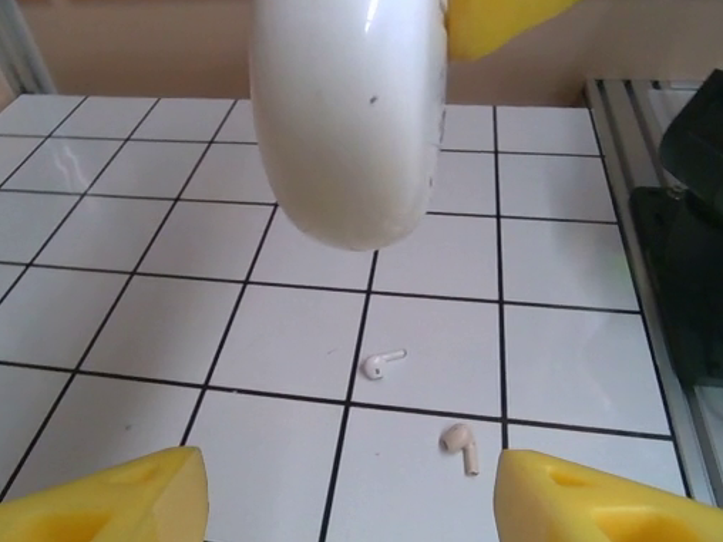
Range to pixel 474,360?
It's about 390 mm away.

Work out whether pixel 631,29 or pixel 328,407 is the more distant one.
Pixel 631,29 is the farther one.

Find the distance between pixel 466,241 and the camera.
The camera is 474 mm from pixel 466,241.

Order pixel 144,305 and pixel 49,13 by distance to the camera: which is closest?
Pixel 144,305, by the look of it.

Estimate the true distance between pixel 466,241 and pixel 144,305.
267 mm or so.

How far is pixel 286,400 from me, looking through this camera?
Depth: 374 mm.

